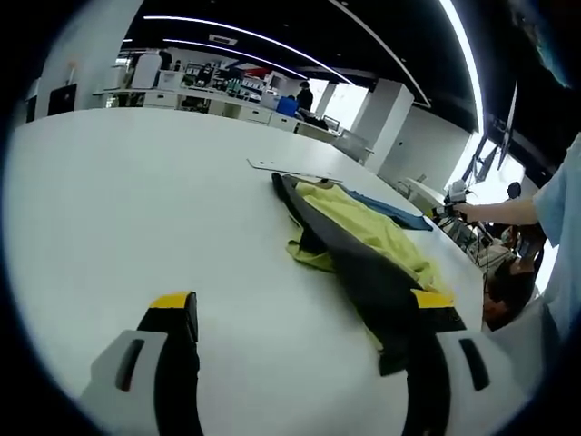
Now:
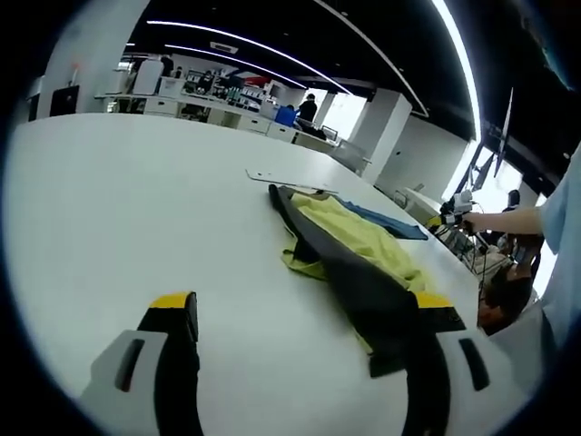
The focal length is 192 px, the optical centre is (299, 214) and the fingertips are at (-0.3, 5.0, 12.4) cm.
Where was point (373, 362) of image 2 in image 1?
[383, 360]
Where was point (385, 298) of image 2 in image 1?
[393, 291]
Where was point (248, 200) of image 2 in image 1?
[251, 190]
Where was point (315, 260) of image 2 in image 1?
[322, 251]
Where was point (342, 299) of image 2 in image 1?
[351, 291]
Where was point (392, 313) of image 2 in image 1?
[400, 309]
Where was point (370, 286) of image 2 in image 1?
[381, 278]
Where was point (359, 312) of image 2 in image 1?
[369, 306]
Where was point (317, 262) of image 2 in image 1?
[324, 252]
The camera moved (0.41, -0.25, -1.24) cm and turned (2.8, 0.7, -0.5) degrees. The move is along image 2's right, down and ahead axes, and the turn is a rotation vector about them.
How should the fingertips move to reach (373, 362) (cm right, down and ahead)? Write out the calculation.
Match in image 1: (383, 360)
Lens distortion: too large to triangulate
Depth by eye: about 14.2 cm
Right of the camera: about 7.7 cm
Down from the camera: about 15.3 cm
Offset = (right, down, depth) - fingertips = (7.7, 15.3, 14.2) - (-0.3, 5.0, 12.4) = (8.0, 10.3, 1.8) cm
If I closed now, would that point be between the fingertips? no
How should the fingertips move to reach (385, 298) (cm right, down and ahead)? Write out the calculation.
Match in image 1: (393, 291)
Lens distortion: too large to triangulate
Depth by eye: about 18.6 cm
Right of the camera: about 9.7 cm
Down from the camera: about 9.5 cm
Offset = (right, down, depth) - fingertips = (9.7, 9.5, 18.6) - (-0.3, 5.0, 12.4) = (10.0, 4.5, 6.2) cm
If I closed now, would that point be between the fingertips? no
